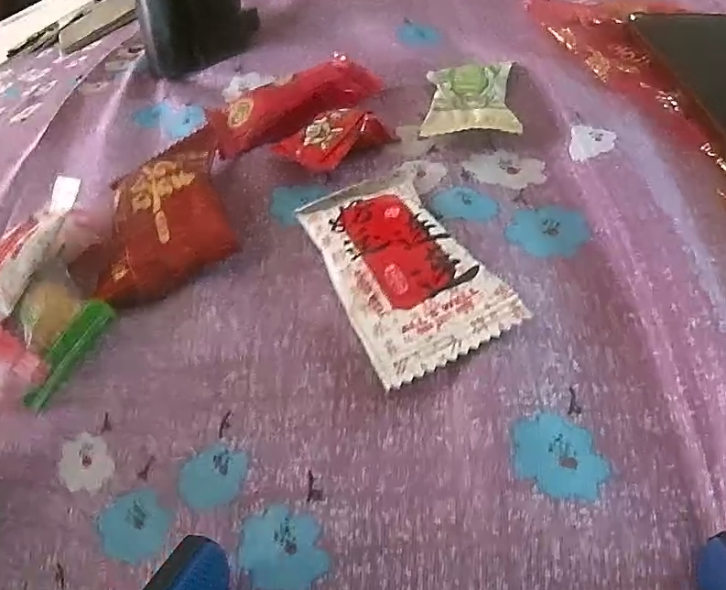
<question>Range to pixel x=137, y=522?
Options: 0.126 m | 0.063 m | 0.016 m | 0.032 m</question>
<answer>0.126 m</answer>
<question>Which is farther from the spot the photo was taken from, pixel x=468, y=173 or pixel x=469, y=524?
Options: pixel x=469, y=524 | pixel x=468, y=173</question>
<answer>pixel x=468, y=173</answer>
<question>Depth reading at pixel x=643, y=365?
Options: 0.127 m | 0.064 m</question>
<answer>0.127 m</answer>
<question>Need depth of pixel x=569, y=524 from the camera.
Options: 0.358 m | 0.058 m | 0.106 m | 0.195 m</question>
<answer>0.106 m</answer>
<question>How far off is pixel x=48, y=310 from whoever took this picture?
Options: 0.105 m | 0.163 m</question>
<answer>0.163 m</answer>
